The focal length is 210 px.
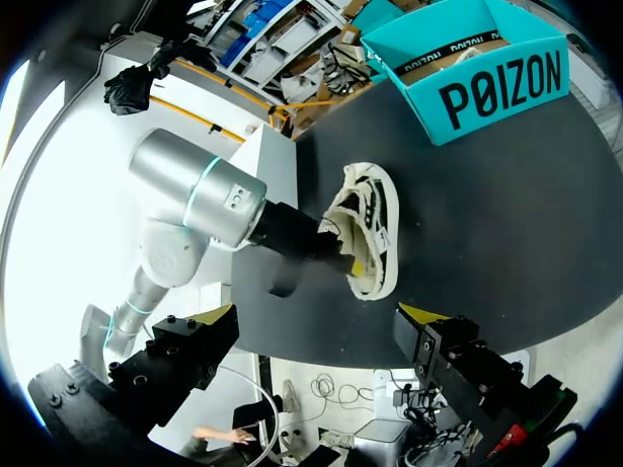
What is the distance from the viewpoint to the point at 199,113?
178.4 cm

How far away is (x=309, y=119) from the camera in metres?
1.98

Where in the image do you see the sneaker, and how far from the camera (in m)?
(376,230), 0.330 m

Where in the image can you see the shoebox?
[488,79]

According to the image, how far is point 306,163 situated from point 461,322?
1.975 ft

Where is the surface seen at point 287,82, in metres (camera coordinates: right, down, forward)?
(-0.297, -1.758, 2.034)

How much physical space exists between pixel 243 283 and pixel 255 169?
15.44 inches

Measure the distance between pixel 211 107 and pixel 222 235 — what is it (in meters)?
2.22

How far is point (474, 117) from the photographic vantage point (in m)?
0.25

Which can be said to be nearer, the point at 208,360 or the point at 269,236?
the point at 208,360

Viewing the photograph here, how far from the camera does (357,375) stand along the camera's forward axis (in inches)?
41.97

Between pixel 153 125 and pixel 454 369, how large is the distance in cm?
222.1

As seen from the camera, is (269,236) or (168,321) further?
(269,236)

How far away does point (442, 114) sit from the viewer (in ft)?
0.86

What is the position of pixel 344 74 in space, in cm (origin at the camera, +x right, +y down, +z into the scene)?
(26.7, -132.4, 140.4)

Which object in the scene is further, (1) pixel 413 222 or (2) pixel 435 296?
(1) pixel 413 222

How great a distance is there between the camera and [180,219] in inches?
8.87

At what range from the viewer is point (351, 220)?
0.35 m

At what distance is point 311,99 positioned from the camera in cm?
214.1
